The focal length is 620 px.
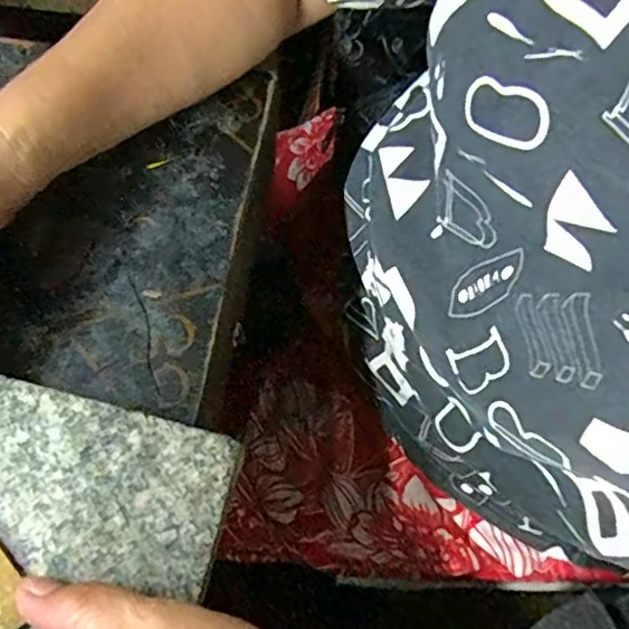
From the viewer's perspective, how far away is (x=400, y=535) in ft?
1.393

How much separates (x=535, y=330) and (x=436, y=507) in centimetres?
19.7

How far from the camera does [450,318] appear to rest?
302 millimetres

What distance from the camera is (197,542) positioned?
0.233 metres

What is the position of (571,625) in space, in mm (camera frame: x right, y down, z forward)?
(131, 161, 369)

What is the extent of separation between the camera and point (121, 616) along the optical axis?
0.649 ft

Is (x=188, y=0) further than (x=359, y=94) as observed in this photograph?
No

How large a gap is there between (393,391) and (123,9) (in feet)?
0.873

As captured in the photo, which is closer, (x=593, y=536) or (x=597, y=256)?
(x=597, y=256)

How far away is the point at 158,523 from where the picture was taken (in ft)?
0.771

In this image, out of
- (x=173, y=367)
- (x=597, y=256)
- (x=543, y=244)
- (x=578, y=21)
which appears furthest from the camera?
(x=173, y=367)

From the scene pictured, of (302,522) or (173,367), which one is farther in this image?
(302,522)

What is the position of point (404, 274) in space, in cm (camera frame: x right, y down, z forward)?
(4.3, -2.1, 32.0)

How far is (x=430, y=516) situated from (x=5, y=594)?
0.267 metres

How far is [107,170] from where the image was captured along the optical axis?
1.048 feet

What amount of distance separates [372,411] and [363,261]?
10.5cm

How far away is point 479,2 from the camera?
229 millimetres

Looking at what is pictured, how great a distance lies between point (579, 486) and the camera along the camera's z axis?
0.280 meters

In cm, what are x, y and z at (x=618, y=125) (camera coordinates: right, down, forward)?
(9.0, -5.8, 20.1)

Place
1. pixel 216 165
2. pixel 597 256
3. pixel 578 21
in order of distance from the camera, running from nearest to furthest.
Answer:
pixel 578 21 < pixel 597 256 < pixel 216 165

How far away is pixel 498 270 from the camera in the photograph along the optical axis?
10.89 inches

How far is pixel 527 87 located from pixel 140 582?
22.2cm

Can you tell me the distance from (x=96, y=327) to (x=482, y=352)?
0.173 m
